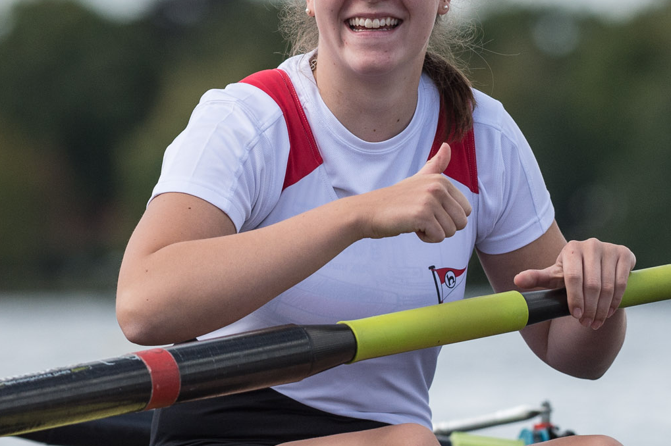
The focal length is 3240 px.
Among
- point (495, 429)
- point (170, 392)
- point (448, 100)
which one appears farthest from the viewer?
point (495, 429)

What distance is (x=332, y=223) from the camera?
19.8 ft

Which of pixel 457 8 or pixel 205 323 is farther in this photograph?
pixel 457 8

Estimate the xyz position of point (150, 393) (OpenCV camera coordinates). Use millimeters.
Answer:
(-335, 310, 5866)

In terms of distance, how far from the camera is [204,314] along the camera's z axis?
19.8 ft

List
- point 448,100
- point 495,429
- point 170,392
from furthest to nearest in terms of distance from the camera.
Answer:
point 495,429
point 448,100
point 170,392

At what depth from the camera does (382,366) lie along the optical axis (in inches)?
261

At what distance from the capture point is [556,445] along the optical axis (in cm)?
631

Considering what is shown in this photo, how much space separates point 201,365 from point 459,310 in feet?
2.02

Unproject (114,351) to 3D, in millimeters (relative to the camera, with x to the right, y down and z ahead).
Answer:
(-2808, 1639, 41217)

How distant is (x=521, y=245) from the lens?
715 cm

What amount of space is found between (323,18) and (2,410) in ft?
3.62

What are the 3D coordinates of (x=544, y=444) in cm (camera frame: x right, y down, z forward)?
(41, 43, 633)

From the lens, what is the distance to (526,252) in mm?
7154

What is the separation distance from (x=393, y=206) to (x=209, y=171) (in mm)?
443

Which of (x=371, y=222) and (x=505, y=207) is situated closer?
(x=371, y=222)

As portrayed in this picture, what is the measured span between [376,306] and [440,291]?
22 cm

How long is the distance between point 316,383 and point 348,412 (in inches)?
3.5

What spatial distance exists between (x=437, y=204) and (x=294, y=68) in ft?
3.23

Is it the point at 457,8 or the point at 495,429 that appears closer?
the point at 457,8

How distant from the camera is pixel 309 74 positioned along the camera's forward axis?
6.80 metres

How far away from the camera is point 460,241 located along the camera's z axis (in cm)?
677

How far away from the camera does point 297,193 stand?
6.55m
